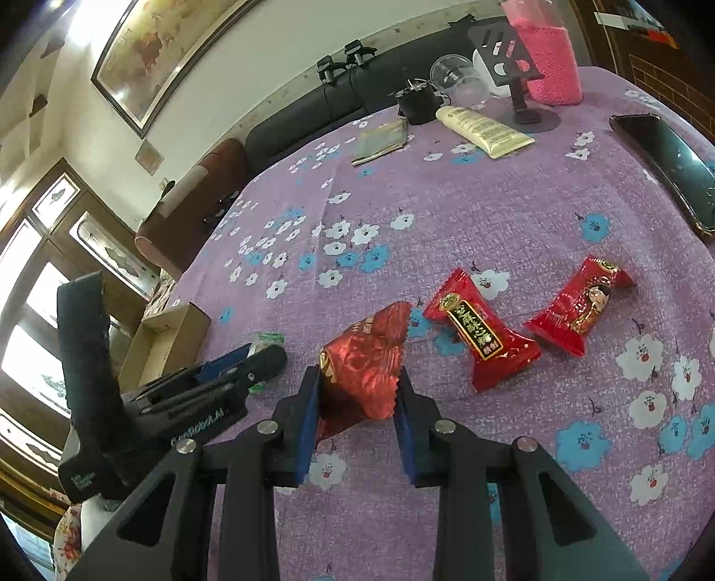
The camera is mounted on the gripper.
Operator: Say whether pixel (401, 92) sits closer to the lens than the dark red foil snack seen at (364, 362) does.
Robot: Nope
